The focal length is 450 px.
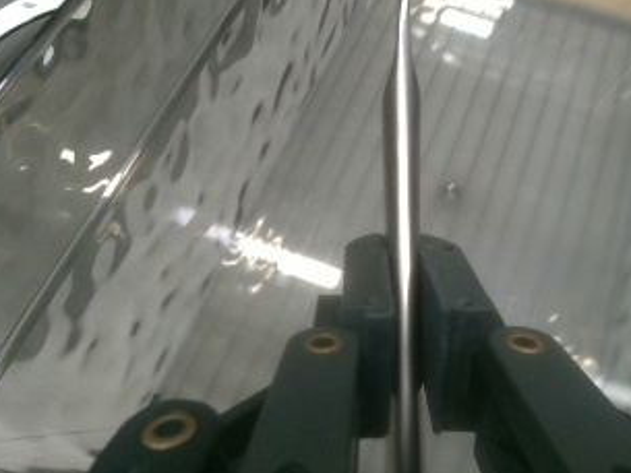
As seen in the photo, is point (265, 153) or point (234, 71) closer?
point (234, 71)

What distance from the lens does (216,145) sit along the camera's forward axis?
0.477 ft

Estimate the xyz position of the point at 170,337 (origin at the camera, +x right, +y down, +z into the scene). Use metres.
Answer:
(-0.050, 0.036, 0.163)

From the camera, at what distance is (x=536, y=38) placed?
208 mm

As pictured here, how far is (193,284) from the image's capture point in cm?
16.5

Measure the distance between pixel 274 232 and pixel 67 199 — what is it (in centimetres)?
7.2

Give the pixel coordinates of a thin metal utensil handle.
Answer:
(400, 147)

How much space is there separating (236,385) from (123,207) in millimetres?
83

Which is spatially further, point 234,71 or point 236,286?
point 236,286

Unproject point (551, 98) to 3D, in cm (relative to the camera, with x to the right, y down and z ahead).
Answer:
(10.8, -6.4, 19.7)

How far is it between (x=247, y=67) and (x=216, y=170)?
34 mm

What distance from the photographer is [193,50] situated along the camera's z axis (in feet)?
0.62

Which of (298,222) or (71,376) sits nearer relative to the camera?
(71,376)

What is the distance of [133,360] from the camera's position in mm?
131

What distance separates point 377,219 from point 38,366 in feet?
0.40

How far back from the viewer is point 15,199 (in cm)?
14.0

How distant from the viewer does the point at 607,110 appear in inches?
7.56

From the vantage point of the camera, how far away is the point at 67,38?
0.14m
